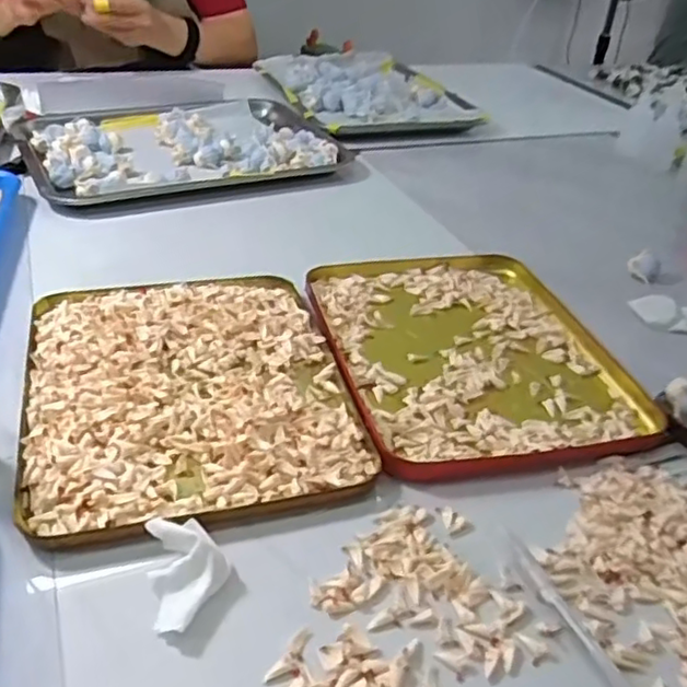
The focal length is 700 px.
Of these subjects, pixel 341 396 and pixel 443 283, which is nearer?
pixel 341 396

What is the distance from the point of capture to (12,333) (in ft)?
1.70

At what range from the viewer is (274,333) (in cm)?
51.4

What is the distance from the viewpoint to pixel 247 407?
0.43 meters

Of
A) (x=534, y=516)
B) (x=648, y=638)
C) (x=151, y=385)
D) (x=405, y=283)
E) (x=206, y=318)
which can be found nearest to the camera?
(x=648, y=638)

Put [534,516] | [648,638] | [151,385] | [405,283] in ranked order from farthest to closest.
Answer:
1. [405,283]
2. [151,385]
3. [534,516]
4. [648,638]

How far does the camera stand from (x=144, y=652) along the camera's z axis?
315 millimetres

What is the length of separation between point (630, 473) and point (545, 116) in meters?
0.88

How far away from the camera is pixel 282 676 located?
1.017ft

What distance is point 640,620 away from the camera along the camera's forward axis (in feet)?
1.14

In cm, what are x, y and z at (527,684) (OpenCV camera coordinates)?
(8.3, 15.4, 31.7)

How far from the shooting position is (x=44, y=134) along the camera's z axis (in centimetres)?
79.5

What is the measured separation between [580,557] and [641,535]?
0.137 feet

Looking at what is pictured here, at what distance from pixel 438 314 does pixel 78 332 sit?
11.07 inches

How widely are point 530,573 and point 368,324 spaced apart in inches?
9.59

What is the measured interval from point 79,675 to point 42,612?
1.57 inches

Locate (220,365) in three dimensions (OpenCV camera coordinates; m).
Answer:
(-0.087, 0.016, 0.488)

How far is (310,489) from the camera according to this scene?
390mm

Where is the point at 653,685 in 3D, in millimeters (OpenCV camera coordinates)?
(141, 155, 319)

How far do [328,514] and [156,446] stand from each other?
11.3 cm

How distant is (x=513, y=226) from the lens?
0.71 m

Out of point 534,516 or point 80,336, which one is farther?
point 80,336

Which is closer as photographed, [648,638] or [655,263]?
[648,638]
